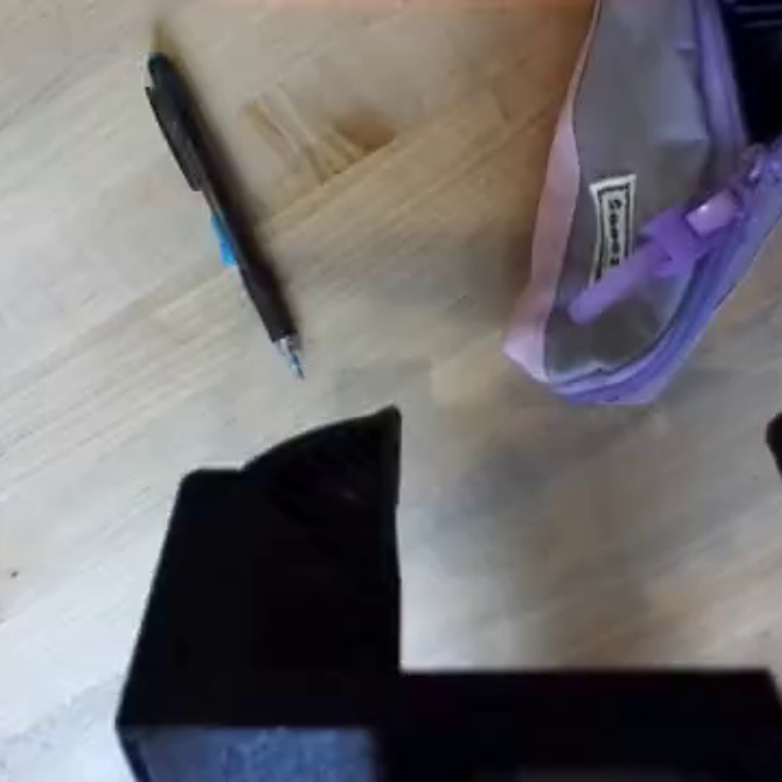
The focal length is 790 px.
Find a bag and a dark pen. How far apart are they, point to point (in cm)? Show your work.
Bag: at (730, 90), depth ≈ 24.2 cm
Dark pen: at (166, 90), depth ≈ 32.9 cm
Gap across the image ≈ 20.2 cm
Depth gap = 32.9 - 24.2 = 8.7 cm
Distance = √(gap across the image² + depth gap²) = √(20.2² + 8.7²) = 22.0 cm
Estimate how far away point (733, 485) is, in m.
0.341
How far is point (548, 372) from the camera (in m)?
0.298
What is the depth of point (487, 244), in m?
0.337
